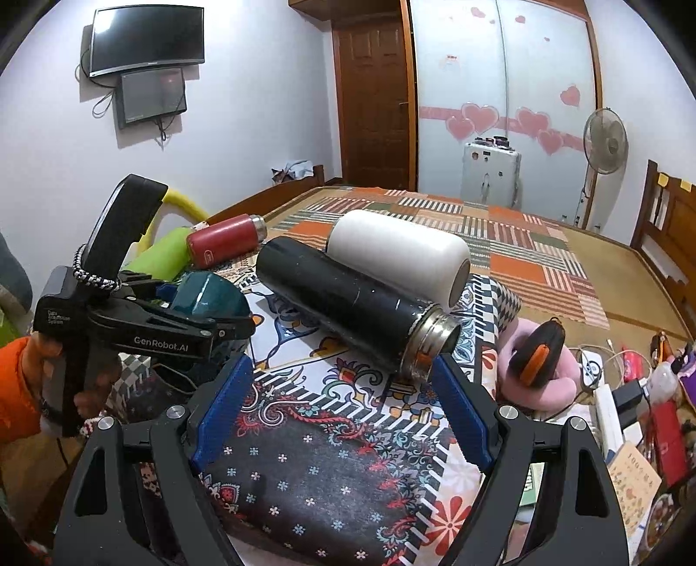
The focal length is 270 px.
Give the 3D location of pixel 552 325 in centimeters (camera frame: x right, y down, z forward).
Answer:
(34.6, 5.9, 33.6)

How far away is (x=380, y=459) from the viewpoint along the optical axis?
0.486ft

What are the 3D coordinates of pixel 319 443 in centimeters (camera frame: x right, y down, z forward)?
(-1.4, 10.4, 16.0)

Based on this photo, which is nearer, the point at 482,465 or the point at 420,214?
the point at 482,465

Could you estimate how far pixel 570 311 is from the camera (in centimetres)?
49.6

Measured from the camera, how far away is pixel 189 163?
1260mm

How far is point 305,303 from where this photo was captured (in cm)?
23.5

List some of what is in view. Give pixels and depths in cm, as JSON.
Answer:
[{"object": "pink cushion", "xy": [542, 398], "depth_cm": 29.5}, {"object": "black flask", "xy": [348, 305], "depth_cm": 19.9}]

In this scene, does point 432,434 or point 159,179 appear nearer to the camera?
point 432,434

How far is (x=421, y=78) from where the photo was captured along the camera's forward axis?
150.4cm

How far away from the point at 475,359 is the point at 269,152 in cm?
212.3

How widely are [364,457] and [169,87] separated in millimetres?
1631

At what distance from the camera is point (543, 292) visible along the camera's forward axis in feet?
1.860

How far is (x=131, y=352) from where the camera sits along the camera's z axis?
0.113 meters

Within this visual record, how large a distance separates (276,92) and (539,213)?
7.548ft

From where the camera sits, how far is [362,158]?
8.780 feet

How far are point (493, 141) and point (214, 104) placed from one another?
5.969ft

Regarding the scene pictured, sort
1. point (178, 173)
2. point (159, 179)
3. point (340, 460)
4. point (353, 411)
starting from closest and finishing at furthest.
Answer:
point (340, 460) → point (353, 411) → point (159, 179) → point (178, 173)
